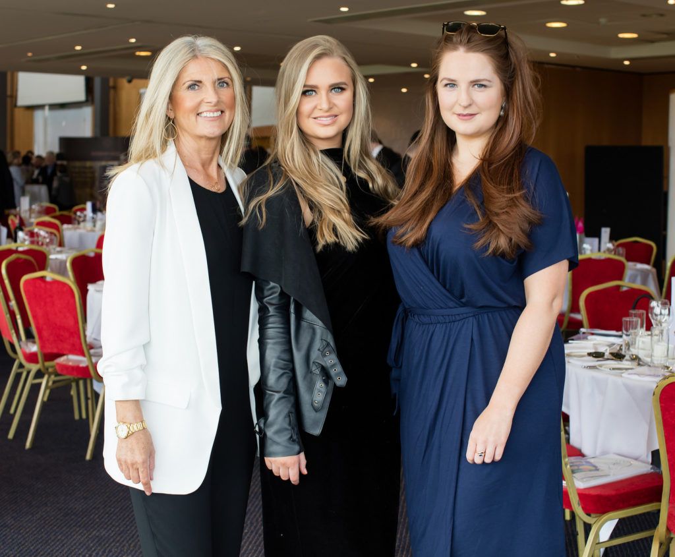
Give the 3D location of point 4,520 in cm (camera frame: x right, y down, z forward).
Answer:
(-156, 113, 405)

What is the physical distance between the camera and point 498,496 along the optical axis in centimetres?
204

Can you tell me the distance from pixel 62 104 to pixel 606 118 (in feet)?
54.6

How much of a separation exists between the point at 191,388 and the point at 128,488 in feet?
8.53

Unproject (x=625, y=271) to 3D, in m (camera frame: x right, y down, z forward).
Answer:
(2.29, -0.06, 6.86)

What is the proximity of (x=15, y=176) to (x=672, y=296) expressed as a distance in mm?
15839

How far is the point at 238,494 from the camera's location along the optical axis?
2.21 meters

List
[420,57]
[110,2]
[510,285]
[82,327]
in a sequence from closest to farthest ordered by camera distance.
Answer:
1. [510,285]
2. [82,327]
3. [110,2]
4. [420,57]

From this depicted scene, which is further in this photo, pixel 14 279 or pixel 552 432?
pixel 14 279

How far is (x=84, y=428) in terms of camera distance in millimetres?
5598

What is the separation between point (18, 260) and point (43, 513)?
2035 millimetres

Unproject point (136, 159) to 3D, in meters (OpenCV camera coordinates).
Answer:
(-0.48, -0.29, 2.08)

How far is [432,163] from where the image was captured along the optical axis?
217 cm

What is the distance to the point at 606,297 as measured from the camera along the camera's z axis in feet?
16.4

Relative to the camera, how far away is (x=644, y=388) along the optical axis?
3426 millimetres

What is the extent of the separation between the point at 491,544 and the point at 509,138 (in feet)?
3.15

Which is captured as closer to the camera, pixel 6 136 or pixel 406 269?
pixel 406 269

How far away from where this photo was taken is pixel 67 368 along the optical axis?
5.04 m

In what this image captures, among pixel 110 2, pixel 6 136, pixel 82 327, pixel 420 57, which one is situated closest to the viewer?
pixel 82 327

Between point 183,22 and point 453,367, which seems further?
point 183,22

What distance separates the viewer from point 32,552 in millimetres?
3707

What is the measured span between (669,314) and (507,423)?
7.09ft

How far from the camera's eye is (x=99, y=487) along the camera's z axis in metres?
4.50
